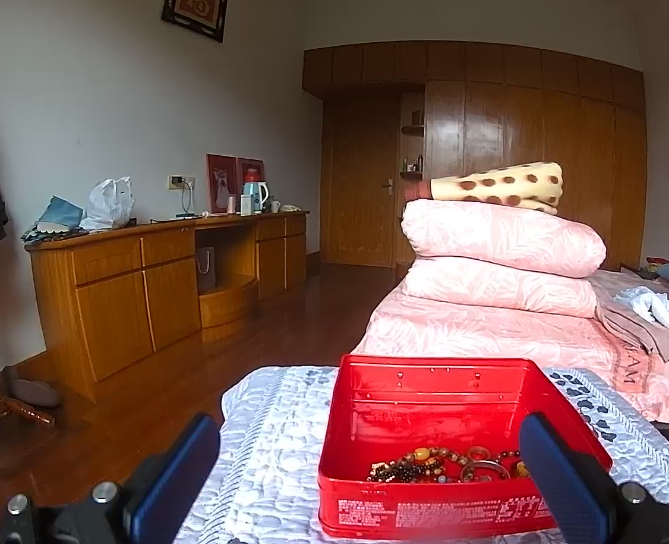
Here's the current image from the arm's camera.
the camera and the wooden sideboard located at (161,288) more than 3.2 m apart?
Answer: nope
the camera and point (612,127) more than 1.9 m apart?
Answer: yep
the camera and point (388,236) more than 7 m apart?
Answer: nope
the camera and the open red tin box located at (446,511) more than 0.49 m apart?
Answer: nope
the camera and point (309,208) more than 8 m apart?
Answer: nope
